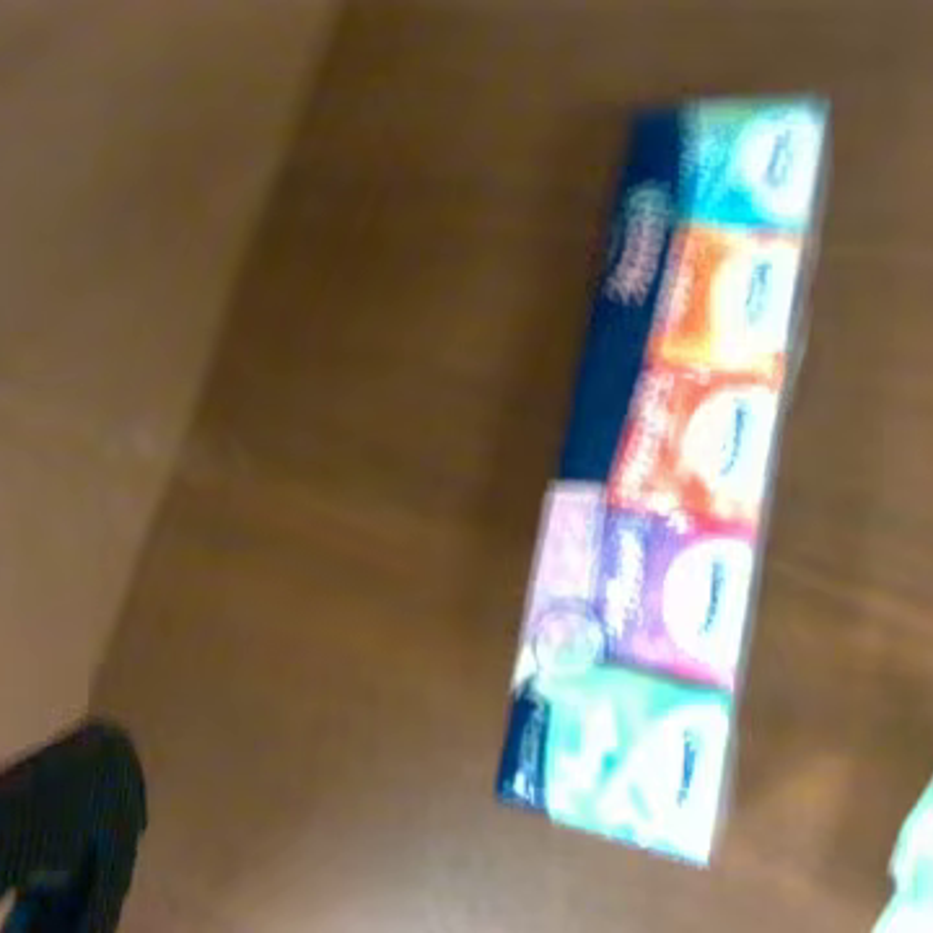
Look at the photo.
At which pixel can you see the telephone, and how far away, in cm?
I don't see any telephone in this image.

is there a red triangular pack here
No.

